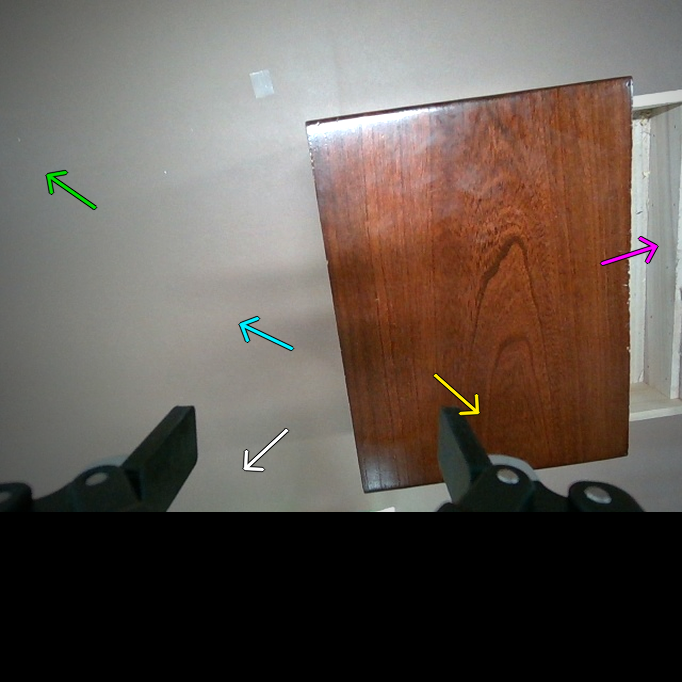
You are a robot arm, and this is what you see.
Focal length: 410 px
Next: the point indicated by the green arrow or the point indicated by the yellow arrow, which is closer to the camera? The point indicated by the yellow arrow.
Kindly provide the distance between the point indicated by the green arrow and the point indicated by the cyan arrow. Approx. 12.3 inches.
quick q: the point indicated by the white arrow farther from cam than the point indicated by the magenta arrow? Yes.
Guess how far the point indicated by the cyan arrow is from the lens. Approx. 22.6 inches.
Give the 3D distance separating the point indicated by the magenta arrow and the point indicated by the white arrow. Approx. 24.1 inches.
